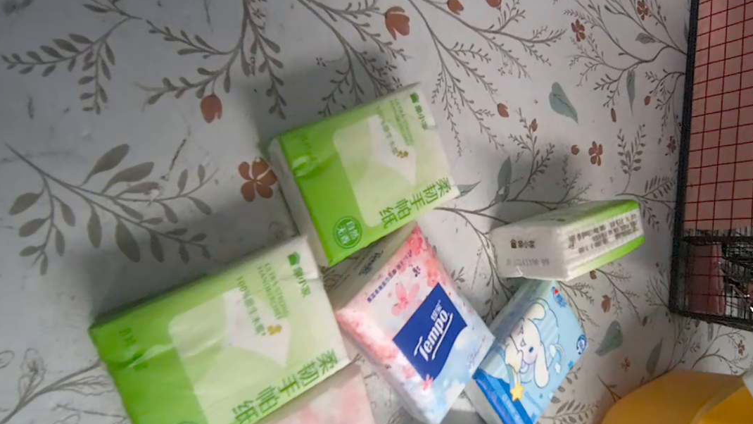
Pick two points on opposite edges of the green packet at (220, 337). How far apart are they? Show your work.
True span ≈ 5.1 cm
Edge pixels: (195, 281), (259, 422)
Span in pixels = √((259 - 195)² + (422 - 281)²) = 155 px
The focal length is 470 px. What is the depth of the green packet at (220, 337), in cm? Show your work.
Distance from the camera = focal length · true span / span in pixels = 470 · 5.1 / 155 = 15.5 cm
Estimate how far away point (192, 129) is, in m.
0.185
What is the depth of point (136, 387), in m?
0.147
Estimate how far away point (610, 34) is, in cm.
35.4
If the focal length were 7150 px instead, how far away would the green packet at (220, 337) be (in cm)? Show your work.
Distance from the camera = focal length · true span / span in pixels = 7150 · 5.1 / 155 = 235.3 cm
